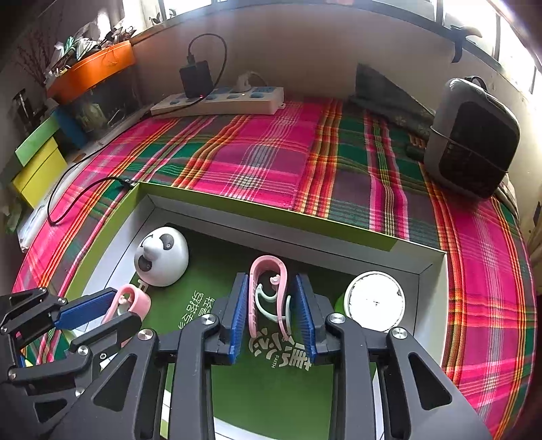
Q: Compute the depth of the surface at (x=374, y=85) in camera coordinates. (Unit: cm) Digits only.
A: 25.5
Q: Could you estimate how far the surface at (x=359, y=252) is from the camera in cm? Digits only.
A: 12.2
Q: hey which is further back, the surface at (x=124, y=324) or the surface at (x=332, y=195)
A: surface at (x=332, y=195)
Q: i need the depth for the surface at (x=254, y=309)
(Unit: cm) Digits only.
A: 10.9
